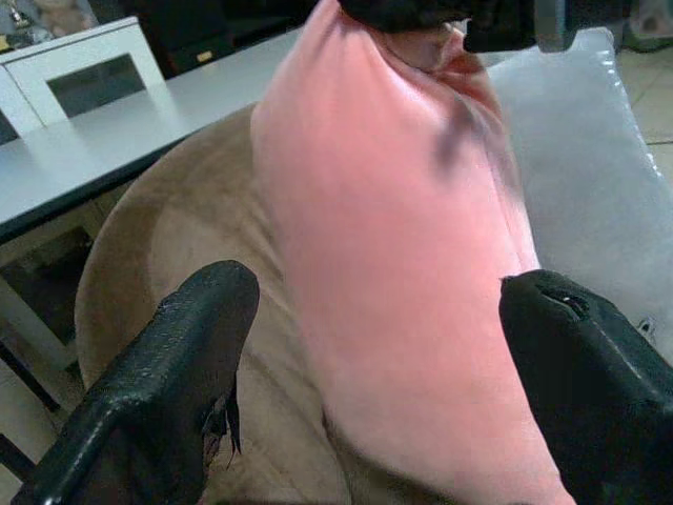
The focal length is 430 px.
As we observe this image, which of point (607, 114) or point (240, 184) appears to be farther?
point (240, 184)

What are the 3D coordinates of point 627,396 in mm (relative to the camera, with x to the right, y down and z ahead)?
(41, 21, 62)

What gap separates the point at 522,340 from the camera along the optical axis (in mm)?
92

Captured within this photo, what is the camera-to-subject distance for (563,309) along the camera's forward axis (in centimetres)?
7.7

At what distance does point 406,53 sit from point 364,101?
4.1 centimetres

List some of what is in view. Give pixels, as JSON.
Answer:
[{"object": "pink pillow", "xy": [401, 263]}]

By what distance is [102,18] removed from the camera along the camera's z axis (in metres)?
1.28

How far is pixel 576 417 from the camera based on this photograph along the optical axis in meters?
0.07

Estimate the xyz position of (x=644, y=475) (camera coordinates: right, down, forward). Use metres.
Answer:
(0.044, 0.032, 0.062)

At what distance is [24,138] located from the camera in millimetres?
983

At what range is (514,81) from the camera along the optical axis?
0.44m

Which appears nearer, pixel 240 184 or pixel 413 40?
pixel 413 40

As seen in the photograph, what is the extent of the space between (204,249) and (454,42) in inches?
13.38

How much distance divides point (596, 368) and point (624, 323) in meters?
0.01

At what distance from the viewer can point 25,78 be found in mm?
1023

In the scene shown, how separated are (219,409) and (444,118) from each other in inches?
10.12

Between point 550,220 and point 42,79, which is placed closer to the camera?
point 550,220

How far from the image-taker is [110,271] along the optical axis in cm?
43.4
